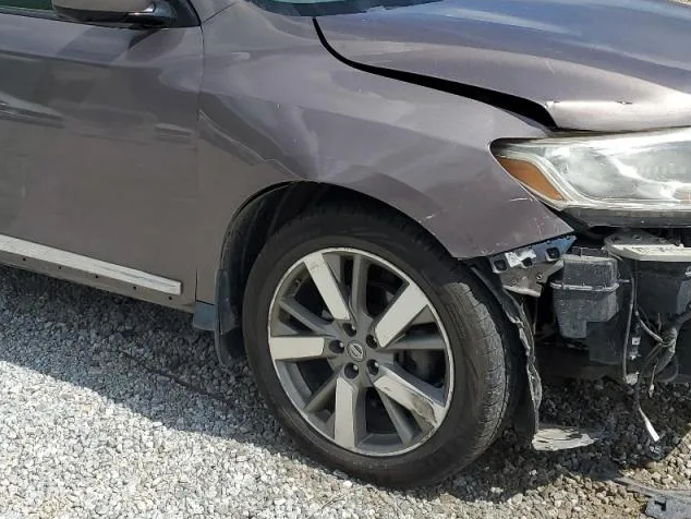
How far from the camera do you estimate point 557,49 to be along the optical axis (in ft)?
10.2

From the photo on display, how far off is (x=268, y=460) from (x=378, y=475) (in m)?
0.38

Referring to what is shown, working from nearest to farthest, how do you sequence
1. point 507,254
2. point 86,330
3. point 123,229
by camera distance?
point 507,254
point 123,229
point 86,330

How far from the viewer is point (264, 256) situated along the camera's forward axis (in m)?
3.34

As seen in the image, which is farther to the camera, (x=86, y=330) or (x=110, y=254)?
(x=86, y=330)

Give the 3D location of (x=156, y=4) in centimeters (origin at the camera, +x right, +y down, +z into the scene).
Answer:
(-60, -81, 339)

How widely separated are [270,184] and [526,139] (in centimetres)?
76

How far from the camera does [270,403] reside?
350 cm

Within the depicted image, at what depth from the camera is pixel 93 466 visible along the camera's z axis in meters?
3.42

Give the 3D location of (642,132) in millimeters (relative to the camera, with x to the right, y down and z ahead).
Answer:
(780, -338, 2958)

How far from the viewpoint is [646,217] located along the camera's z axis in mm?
2913

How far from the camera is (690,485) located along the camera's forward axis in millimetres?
3449

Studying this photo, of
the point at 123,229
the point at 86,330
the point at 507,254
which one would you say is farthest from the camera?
the point at 86,330

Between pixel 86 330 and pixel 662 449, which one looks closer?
pixel 662 449

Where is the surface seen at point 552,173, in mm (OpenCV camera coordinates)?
(533, -225, 2896)

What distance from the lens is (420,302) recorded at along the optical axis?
3.10 meters

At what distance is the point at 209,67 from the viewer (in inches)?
130

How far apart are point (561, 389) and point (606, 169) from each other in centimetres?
123

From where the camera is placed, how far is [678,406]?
389cm

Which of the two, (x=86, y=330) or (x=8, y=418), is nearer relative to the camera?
(x=8, y=418)

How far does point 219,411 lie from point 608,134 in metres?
1.65

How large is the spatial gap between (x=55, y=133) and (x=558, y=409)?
1937 mm

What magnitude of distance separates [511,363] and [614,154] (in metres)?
0.64
